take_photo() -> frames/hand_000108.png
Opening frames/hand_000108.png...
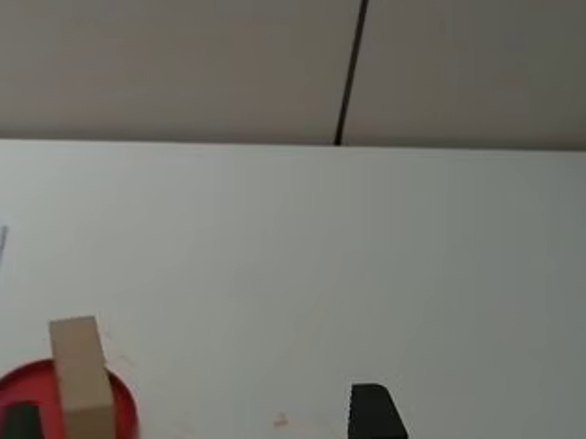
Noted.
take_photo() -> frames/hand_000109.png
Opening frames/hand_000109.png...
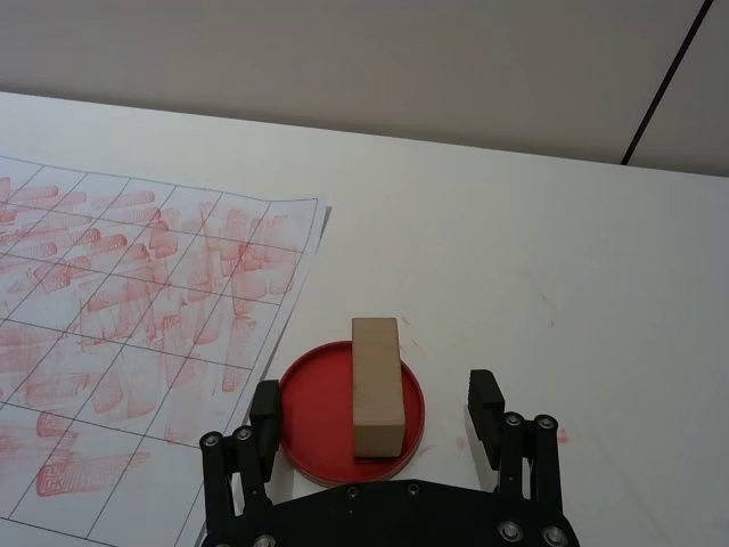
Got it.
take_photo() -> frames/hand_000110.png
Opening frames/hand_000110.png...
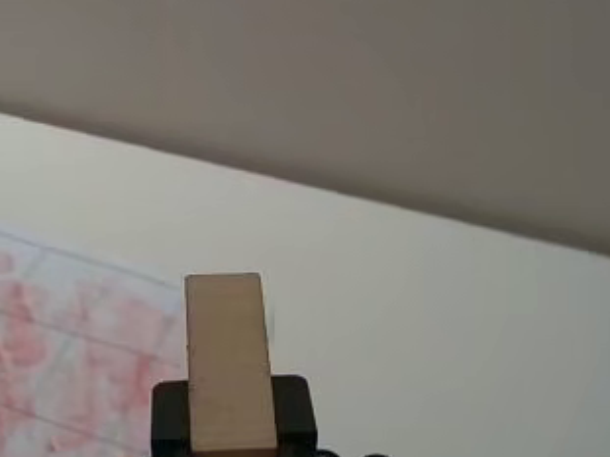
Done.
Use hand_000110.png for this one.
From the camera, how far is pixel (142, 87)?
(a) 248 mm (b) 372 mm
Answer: b
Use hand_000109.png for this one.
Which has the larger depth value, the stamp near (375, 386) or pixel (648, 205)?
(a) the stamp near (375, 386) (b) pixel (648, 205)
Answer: b
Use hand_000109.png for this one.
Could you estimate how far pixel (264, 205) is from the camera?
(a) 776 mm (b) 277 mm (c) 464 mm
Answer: b
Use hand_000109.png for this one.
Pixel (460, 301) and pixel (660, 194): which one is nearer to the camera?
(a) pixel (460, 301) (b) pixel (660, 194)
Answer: a
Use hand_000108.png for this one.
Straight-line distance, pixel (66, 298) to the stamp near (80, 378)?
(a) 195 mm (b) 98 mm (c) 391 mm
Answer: b
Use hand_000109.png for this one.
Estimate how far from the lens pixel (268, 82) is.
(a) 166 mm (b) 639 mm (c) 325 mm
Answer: c
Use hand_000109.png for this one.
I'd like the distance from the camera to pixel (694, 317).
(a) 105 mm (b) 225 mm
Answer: b
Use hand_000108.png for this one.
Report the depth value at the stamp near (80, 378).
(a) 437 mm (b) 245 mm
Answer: b
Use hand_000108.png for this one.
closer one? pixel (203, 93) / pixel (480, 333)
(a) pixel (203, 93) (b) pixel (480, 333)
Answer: b
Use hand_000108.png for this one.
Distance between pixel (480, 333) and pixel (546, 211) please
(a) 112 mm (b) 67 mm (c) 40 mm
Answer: a
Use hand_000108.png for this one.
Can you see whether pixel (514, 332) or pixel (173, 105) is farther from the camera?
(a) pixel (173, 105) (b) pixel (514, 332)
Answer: a
